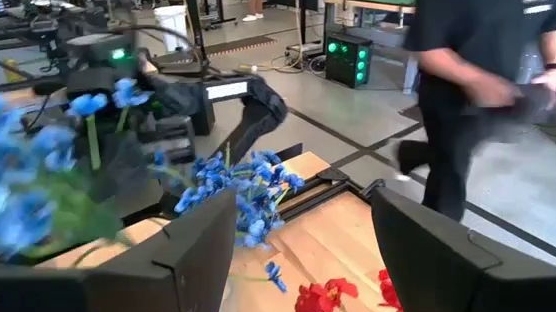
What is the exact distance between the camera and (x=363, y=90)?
331.6cm

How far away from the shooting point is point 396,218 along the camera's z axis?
3.49 inches

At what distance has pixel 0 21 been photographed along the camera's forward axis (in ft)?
6.53

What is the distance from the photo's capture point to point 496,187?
2.01 m

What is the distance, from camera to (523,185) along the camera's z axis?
2021 millimetres

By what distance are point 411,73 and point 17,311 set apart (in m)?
3.44

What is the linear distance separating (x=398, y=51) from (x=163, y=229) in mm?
3498

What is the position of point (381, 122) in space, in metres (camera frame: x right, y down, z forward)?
(0.874, -0.285, 2.746)

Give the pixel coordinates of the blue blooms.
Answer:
[6,196]

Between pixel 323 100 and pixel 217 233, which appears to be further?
pixel 323 100

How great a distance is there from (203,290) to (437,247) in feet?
0.17

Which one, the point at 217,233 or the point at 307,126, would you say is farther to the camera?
the point at 307,126

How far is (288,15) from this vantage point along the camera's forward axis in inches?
229.37

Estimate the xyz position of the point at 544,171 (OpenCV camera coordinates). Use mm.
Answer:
(1743, 101, 2127)

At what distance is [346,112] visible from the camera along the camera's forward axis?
292.8 cm

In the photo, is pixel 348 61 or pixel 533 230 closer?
pixel 533 230

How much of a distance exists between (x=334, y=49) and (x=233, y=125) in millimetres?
1439

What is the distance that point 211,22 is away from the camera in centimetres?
542.5
